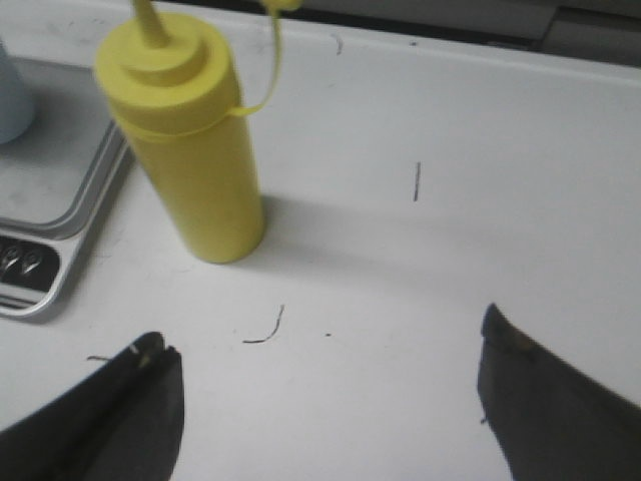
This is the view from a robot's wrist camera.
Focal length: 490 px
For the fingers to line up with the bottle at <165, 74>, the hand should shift 0.07 meters to the left.
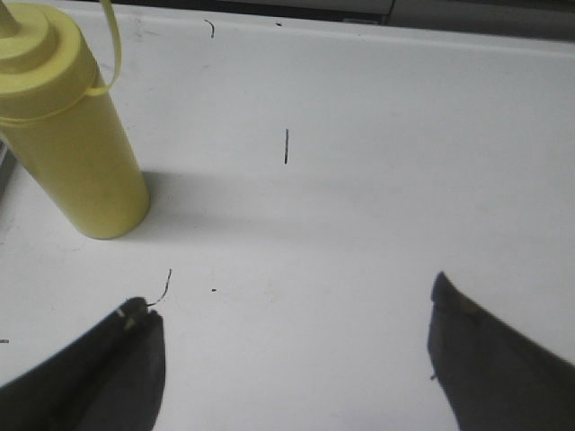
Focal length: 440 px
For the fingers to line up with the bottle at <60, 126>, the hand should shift 0.12 meters to the left.
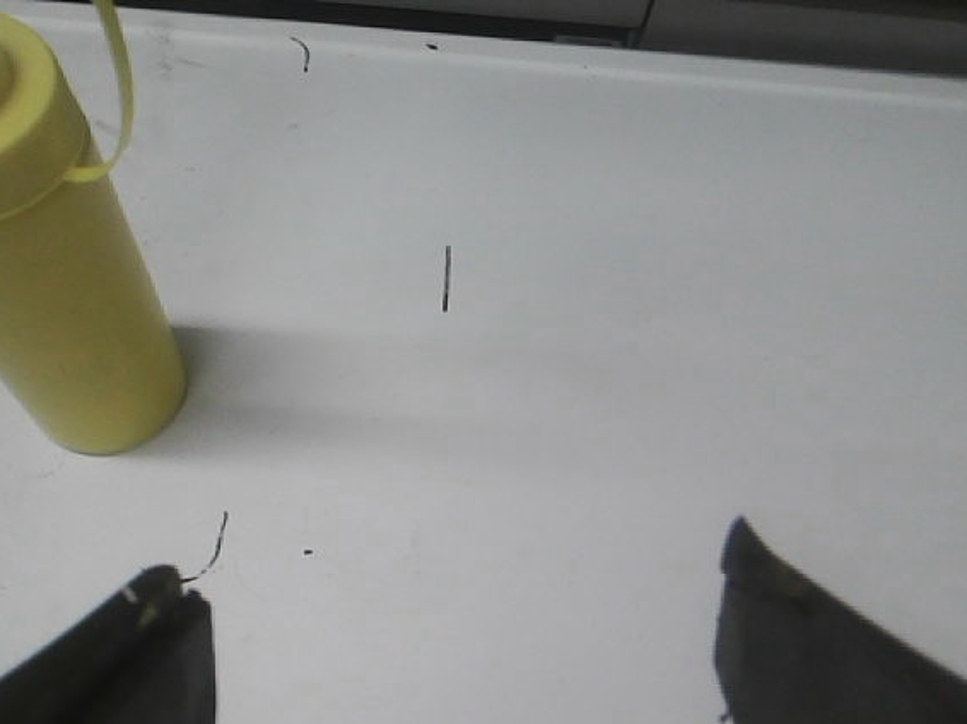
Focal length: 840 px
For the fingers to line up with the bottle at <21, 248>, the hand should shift 0.12 meters to the left.
